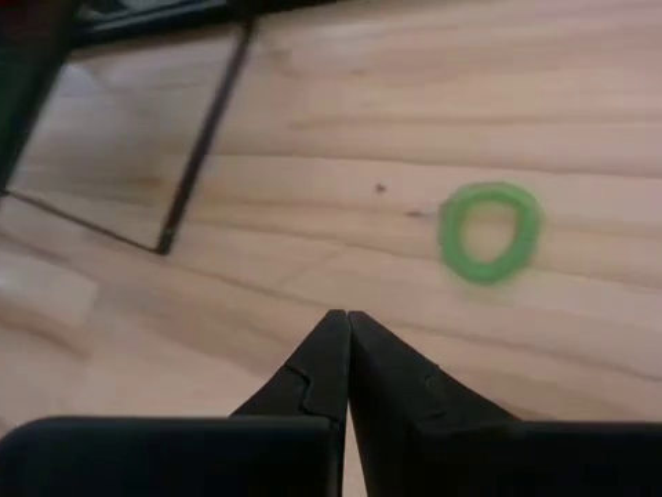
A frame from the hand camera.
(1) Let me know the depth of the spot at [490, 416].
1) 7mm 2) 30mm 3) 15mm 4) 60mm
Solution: 4
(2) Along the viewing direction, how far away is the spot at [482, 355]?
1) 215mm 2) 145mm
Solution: 1
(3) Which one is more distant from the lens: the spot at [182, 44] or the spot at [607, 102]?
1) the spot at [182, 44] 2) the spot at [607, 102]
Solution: 1
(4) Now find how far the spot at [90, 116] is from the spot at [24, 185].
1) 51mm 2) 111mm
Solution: 2
